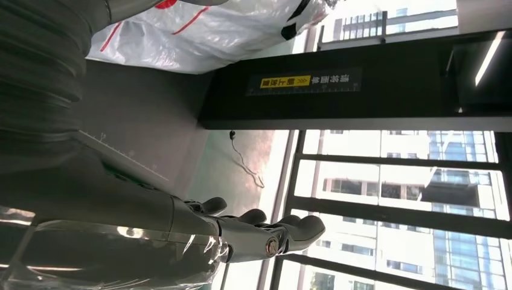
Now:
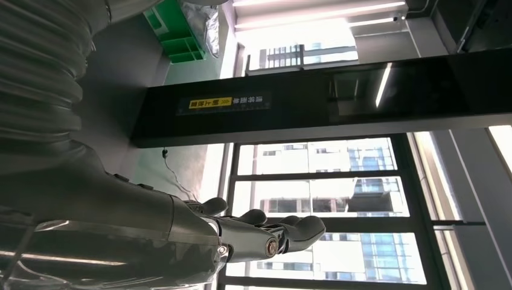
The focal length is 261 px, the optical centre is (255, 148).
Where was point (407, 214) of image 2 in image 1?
[503, 216]
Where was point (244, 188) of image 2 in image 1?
[309, 166]
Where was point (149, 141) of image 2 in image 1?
[216, 123]
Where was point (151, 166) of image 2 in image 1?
[218, 147]
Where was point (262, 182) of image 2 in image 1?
[327, 162]
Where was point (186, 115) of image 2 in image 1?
[256, 96]
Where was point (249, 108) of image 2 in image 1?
[331, 89]
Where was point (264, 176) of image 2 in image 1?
[330, 157]
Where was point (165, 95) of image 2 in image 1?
[235, 72]
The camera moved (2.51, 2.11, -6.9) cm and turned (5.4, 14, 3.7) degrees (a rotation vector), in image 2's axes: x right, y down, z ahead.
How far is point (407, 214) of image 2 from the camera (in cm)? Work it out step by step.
In image 1: (503, 216)
Lens distortion: small
Corrected for the turn = (503, 216) rotated by (-5.4, -14, -3.7) degrees = (411, 217)
Parallax in x = 411 - 407 = 4 px, too small to triangulate
Estimated depth: about 306.3 cm
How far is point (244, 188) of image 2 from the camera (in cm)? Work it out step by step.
In image 1: (309, 166)
Lens distortion: small
Corrected for the turn = (309, 166) rotated by (-5.4, -14, -3.7) degrees = (247, 189)
Parallax in x = 247 - 244 = 3 px, too small to triangulate
Estimated depth: about 367.0 cm
